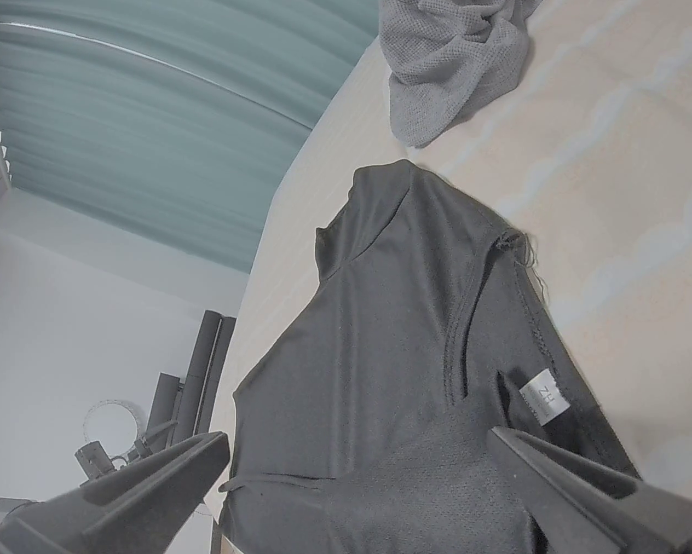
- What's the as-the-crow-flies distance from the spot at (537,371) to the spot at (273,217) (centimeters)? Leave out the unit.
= 113.7
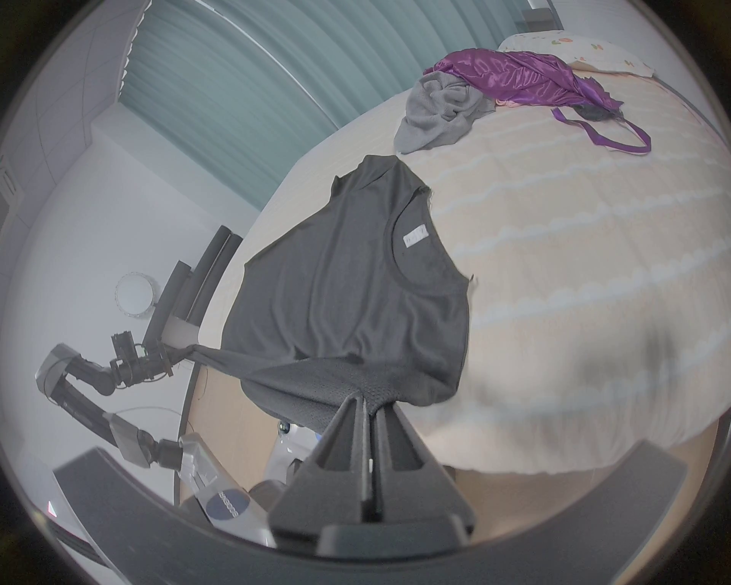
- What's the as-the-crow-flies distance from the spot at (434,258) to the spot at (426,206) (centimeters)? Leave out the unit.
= 9.1
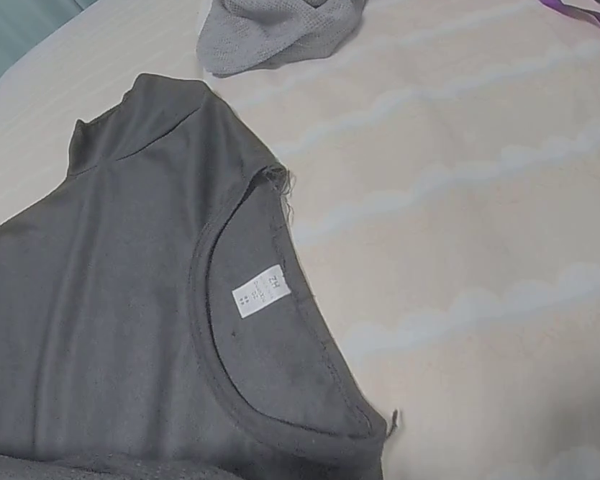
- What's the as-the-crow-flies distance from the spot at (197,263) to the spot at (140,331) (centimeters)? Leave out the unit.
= 5.8
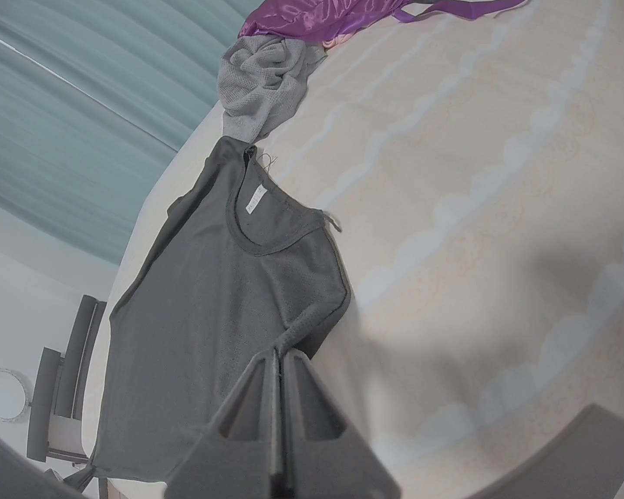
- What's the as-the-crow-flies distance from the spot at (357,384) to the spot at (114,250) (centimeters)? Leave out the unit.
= 267.3
